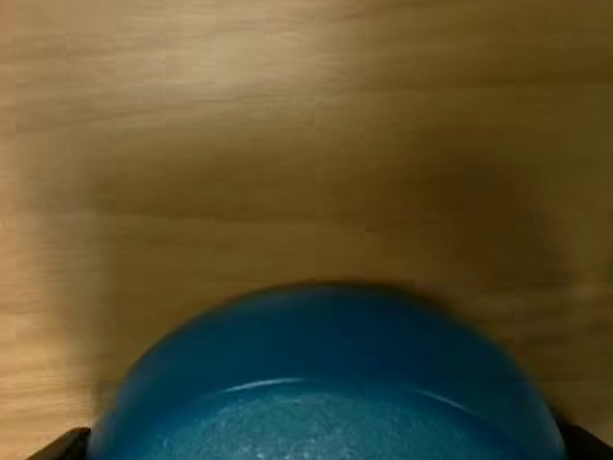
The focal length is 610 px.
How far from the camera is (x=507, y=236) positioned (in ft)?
0.251

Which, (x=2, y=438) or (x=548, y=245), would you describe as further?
(x=2, y=438)

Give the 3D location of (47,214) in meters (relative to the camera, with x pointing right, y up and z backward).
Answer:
(-0.034, 0.002, -0.080)

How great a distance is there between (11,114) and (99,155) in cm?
1.1

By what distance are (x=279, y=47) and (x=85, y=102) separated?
2.4 cm

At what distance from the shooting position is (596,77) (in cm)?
6.7

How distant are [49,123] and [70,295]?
0.080 feet

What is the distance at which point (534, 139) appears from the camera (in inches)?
2.79

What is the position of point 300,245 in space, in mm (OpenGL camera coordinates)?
(-1, -2, -79)

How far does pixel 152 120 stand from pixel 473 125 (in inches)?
1.48

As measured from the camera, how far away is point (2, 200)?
0.080m

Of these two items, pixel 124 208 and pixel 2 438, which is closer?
pixel 124 208

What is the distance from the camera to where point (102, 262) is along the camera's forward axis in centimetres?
8.3

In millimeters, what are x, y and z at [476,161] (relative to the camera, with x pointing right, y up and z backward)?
(20, 8, -73)

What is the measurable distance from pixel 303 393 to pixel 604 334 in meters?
0.044

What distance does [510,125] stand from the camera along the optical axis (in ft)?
0.231

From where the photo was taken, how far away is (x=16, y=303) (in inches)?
3.41

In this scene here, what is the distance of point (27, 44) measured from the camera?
2.77 inches

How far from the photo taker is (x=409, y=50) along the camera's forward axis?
0.222 feet
